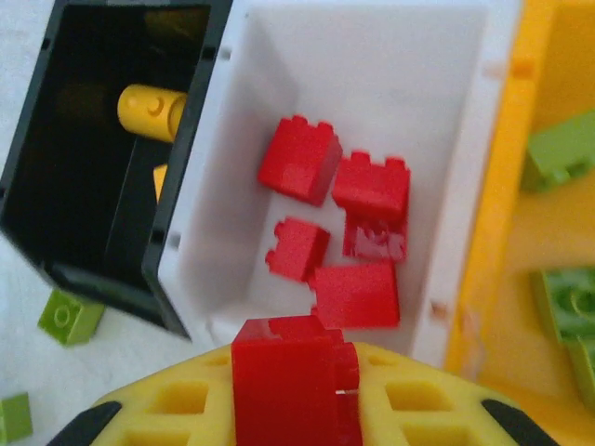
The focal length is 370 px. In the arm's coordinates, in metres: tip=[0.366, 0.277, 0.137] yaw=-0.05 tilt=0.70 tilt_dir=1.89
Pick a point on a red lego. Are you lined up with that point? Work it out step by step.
Red lego: pixel (293, 386)
Spot straight below the gripper: (299, 361)
Error right in the picture ≈ 0.008 m
Error up in the picture ≈ 0.001 m
Picture right, in the arm's axes = (cos(yaw), sin(yaw)) = (cos(-0.05), sin(-0.05)) = (0.999, -0.050)
Picture up, in the arm's axes = (-sin(yaw), cos(yaw)) = (0.050, 0.999)
Move = error right × picture right + error up × picture up = 0.008 × (0.999, -0.050) + 0.001 × (0.050, 0.999) = (0.008, 0.001) m
New position = tip + move = (0.366, 0.277) + (0.008, 0.001) = (0.374, 0.278) m
Distance to move = √(0.008² + 0.001²) = 0.008 m
Lined up (within 0.02 m)? 0.008 < 0.02, so yes
